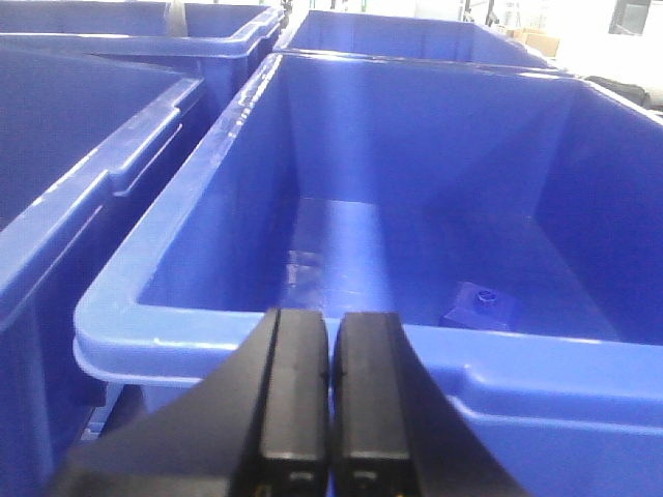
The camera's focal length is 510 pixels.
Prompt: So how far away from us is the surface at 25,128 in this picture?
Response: About 0.466 metres.

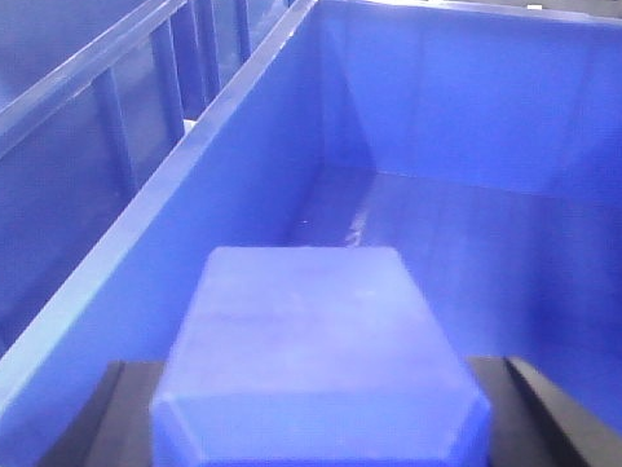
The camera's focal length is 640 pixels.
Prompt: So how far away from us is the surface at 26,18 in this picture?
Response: About 0.654 metres.

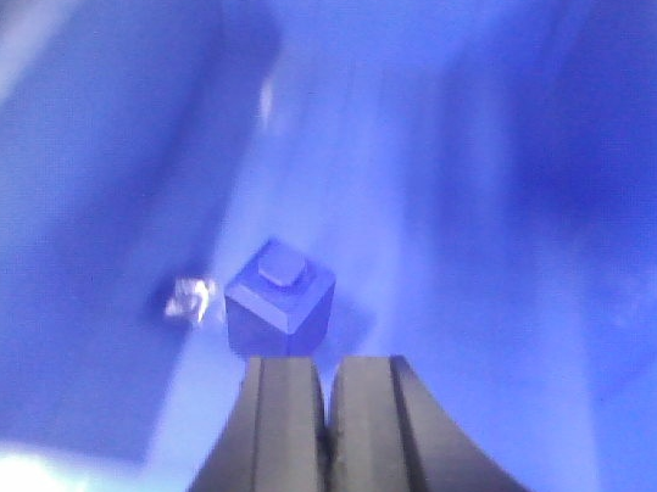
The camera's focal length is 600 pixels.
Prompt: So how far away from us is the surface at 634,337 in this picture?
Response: About 0.340 metres.

